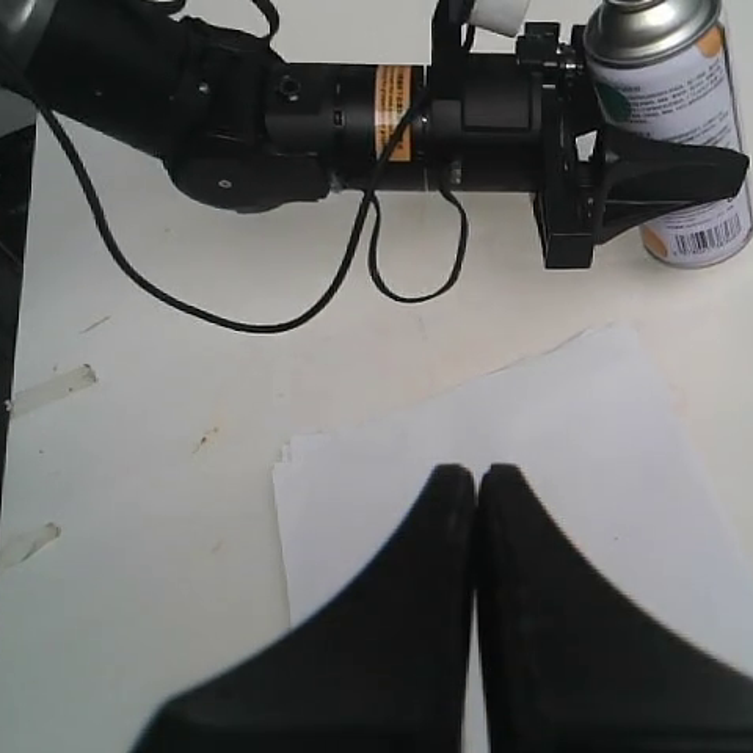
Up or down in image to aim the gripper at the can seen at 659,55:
up
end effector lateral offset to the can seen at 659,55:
right 0.079m
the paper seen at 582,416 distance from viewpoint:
0.422m
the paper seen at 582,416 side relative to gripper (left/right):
right
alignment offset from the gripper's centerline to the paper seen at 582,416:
right 0.066m; down 0.110m
